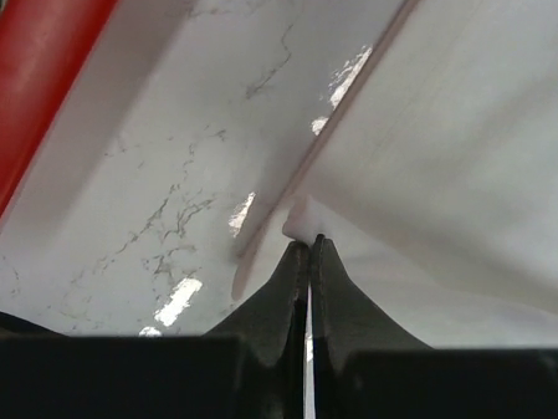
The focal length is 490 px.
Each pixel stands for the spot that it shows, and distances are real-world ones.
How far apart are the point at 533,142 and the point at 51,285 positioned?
0.665ft

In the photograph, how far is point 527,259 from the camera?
214 mm

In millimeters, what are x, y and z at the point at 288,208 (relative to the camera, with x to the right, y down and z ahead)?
(4, -1, 193)

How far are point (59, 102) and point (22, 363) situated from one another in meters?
0.07

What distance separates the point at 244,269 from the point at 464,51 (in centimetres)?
12.1

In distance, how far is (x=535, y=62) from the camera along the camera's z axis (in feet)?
0.54

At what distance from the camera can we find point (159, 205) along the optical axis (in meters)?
0.19

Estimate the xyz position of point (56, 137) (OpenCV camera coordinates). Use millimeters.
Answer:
(-77, -25, 173)

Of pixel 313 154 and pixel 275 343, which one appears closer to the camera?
pixel 275 343

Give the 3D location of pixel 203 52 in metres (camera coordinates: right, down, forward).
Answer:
(-0.025, -0.051, 0.160)

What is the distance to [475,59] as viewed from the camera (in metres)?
0.16

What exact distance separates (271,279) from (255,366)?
6.9cm

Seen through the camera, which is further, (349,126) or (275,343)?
(349,126)

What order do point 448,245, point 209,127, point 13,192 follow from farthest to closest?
point 448,245 > point 209,127 > point 13,192

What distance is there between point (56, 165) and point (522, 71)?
171 millimetres

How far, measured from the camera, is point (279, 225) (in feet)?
0.65

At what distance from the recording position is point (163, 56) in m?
0.16

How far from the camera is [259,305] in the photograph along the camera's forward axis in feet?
0.31

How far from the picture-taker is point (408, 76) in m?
0.17

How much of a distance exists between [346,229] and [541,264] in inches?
3.78

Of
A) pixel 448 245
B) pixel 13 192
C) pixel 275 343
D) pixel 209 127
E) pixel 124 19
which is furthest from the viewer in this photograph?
pixel 448 245

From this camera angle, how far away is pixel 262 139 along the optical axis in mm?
177

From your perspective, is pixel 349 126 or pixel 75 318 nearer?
pixel 349 126
